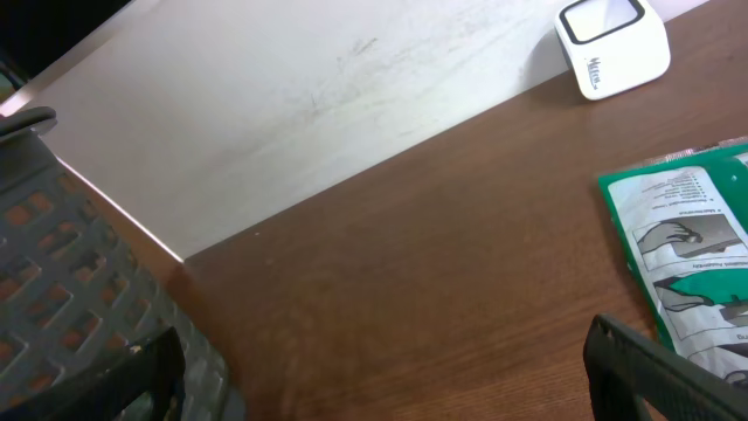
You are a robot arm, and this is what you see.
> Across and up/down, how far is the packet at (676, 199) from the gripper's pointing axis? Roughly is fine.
Right 21 centimetres and down 4 centimetres
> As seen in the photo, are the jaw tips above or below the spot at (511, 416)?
Above
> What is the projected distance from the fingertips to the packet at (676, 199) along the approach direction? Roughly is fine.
17 centimetres
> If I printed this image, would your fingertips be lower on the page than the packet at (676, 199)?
Yes
